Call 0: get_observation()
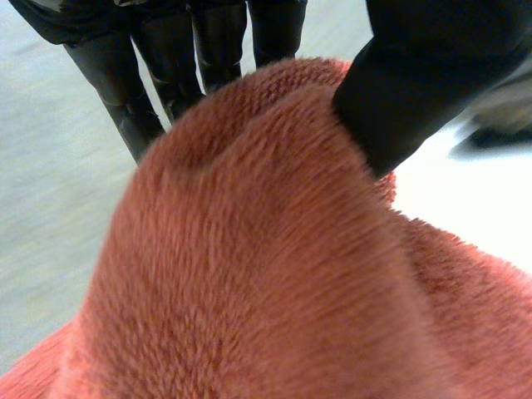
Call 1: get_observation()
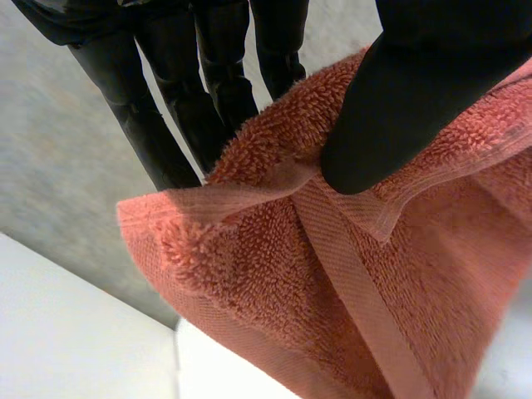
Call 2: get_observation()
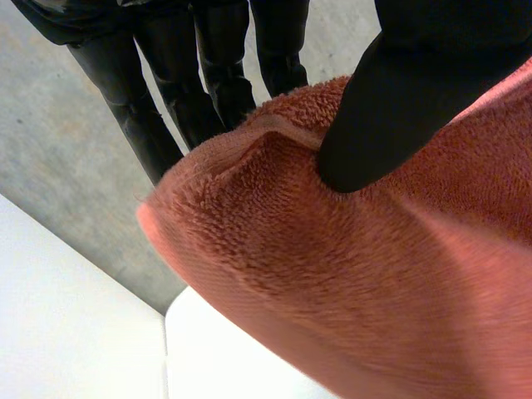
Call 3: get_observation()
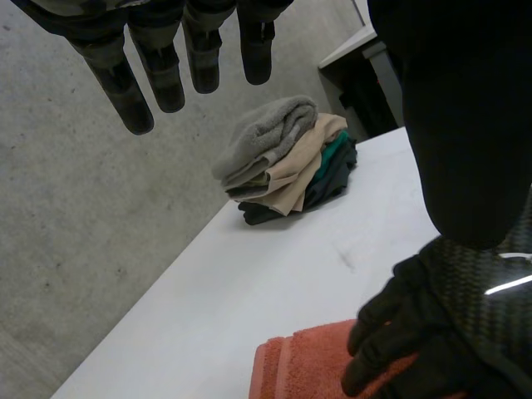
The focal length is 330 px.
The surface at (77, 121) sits 28.0 in from the camera.
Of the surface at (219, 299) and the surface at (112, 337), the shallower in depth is the surface at (219, 299).
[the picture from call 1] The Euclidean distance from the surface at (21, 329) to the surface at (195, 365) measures 10.1 in.
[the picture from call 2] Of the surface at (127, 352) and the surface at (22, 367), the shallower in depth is the surface at (22, 367).
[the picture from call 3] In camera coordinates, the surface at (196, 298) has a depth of 22.3 in.
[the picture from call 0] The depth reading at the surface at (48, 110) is 19.3 in.
